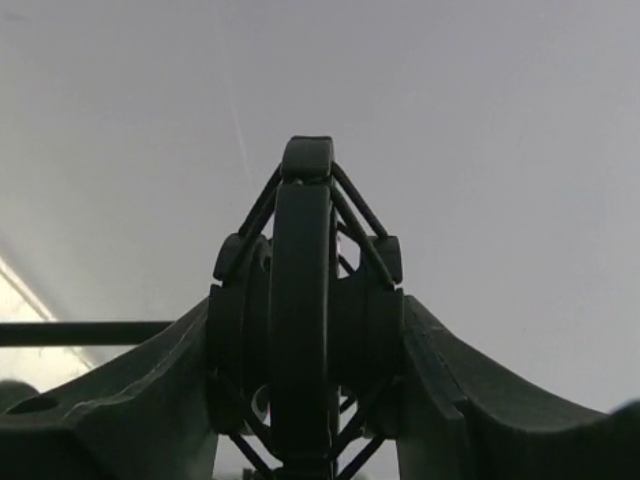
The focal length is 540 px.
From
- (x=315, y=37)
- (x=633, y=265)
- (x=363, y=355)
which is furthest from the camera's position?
(x=633, y=265)

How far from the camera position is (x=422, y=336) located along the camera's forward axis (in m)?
0.105

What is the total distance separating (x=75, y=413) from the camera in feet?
0.204

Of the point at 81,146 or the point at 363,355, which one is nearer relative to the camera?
the point at 363,355

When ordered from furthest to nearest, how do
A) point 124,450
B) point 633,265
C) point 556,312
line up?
point 556,312 → point 633,265 → point 124,450

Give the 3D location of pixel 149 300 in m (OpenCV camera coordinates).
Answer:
(-0.172, 0.061, 0.546)

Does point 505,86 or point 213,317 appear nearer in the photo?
point 213,317

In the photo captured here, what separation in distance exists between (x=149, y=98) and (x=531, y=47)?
9.09 inches

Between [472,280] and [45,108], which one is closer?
[45,108]

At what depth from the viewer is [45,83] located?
0.333 metres

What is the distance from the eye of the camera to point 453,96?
0.324 m

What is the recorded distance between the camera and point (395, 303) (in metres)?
0.118

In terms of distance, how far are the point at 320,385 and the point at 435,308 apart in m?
0.443

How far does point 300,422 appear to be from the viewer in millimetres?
108

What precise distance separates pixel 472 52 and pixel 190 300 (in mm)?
367

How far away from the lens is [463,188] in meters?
0.389

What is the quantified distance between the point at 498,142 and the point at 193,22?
204 millimetres

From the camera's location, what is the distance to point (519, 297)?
19.81 inches

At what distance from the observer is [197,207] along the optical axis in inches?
16.66

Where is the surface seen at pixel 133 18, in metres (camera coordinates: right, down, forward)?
(-0.103, -0.122, 0.295)

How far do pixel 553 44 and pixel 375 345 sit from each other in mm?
248

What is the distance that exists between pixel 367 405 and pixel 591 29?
26.2 centimetres

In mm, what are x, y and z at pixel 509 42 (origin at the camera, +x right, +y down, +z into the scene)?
(105, -110, 292)
